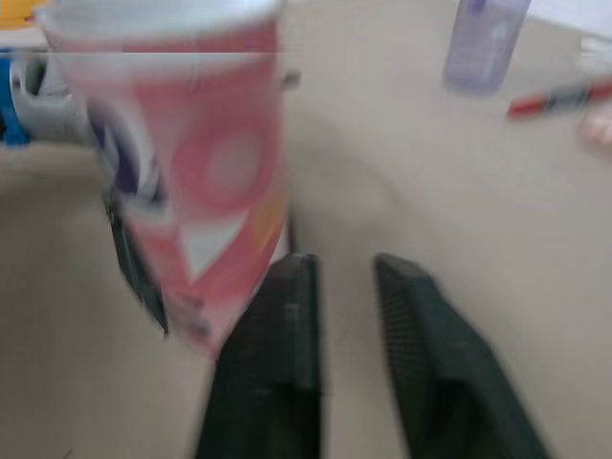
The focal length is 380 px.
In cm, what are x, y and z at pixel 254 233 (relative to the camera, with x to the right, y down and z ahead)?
(-1.8, 0.1, 13.6)

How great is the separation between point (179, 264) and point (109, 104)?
0.058m

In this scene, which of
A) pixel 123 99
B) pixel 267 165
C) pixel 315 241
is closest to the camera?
pixel 123 99

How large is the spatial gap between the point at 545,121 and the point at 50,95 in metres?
0.395

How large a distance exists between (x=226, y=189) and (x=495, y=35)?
15.22 inches

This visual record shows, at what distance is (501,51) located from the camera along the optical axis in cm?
38.8

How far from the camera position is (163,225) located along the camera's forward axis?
4.80 inches

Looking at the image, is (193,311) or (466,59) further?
(466,59)

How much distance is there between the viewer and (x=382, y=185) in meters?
0.272

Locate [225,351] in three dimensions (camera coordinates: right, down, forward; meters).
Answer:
(-0.014, 0.020, 0.064)

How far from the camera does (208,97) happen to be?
0.098 metres

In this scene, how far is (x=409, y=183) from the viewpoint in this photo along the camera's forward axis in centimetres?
27.4

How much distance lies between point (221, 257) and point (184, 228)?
1.9 cm

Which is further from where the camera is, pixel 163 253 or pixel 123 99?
pixel 163 253

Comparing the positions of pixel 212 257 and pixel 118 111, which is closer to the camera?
pixel 118 111

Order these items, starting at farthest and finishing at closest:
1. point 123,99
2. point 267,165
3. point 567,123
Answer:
1. point 567,123
2. point 267,165
3. point 123,99

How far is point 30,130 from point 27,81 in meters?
0.046

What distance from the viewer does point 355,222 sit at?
0.245 m

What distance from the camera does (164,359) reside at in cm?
17.8

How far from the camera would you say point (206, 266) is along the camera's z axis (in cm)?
13.5

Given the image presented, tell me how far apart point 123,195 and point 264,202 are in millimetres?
45

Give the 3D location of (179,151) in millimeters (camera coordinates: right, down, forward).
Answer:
(-36, -22, 105)

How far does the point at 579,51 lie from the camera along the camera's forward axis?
0.449 m
